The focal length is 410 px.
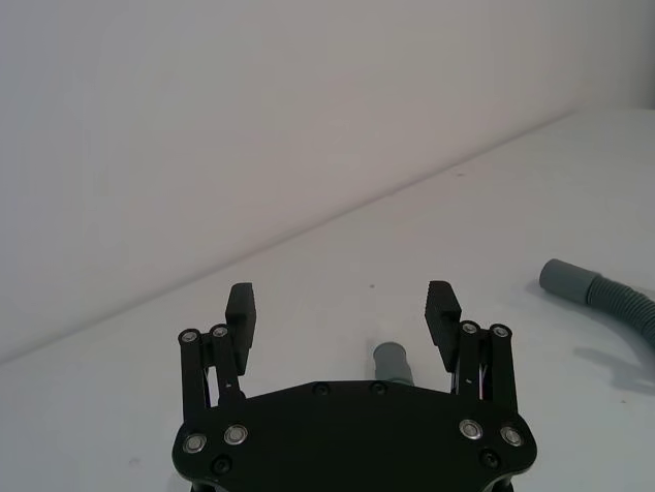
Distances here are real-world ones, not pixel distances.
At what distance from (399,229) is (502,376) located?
1.245ft

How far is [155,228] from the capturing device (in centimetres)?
44.0

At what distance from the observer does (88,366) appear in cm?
39.5

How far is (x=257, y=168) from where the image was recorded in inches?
18.95

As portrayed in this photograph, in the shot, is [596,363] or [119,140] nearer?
[596,363]

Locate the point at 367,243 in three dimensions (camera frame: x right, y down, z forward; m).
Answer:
(0.048, -0.003, 0.491)

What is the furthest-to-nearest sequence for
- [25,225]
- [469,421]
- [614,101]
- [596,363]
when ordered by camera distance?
[614,101] > [25,225] > [596,363] > [469,421]

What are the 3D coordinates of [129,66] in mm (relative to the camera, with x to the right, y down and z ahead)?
(-183, -165, 372)

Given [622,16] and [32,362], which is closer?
[32,362]

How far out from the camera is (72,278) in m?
0.409

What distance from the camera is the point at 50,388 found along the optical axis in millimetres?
379

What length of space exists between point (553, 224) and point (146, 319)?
44.6 cm

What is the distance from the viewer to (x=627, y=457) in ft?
0.728

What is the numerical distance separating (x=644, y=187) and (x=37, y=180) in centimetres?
61.2

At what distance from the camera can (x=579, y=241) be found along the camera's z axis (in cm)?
38.4

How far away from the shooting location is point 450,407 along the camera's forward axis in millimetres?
106

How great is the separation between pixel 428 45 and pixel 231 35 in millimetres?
271

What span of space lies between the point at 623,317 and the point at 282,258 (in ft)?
1.117

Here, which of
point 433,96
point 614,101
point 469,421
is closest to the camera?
point 469,421

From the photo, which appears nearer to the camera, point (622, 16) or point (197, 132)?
point (197, 132)

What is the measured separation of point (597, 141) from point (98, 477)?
70.6 centimetres

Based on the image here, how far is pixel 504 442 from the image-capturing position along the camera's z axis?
0.319 feet

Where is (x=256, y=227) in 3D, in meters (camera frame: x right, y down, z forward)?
(-0.088, -0.023, 0.509)
